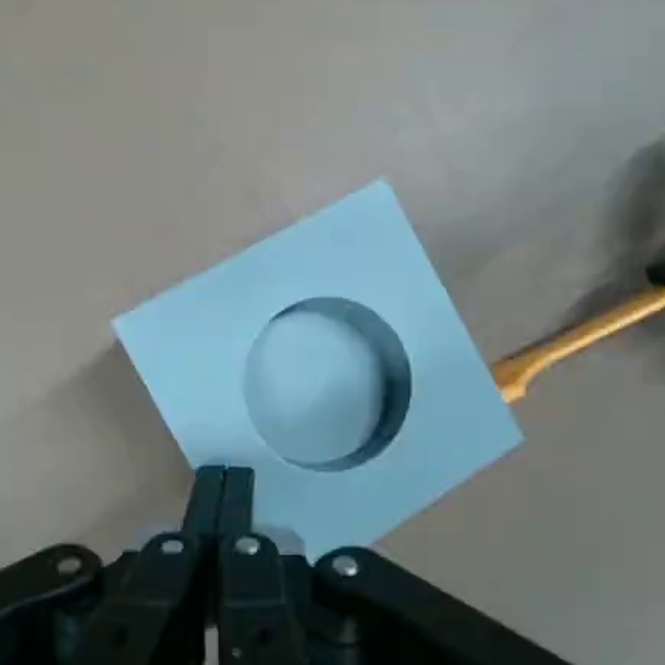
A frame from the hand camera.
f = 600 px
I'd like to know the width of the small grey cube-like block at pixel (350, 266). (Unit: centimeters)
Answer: 8.9 cm
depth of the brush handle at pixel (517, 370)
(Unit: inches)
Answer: 9.9 in
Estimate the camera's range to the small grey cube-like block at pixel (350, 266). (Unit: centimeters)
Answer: 17.2 cm
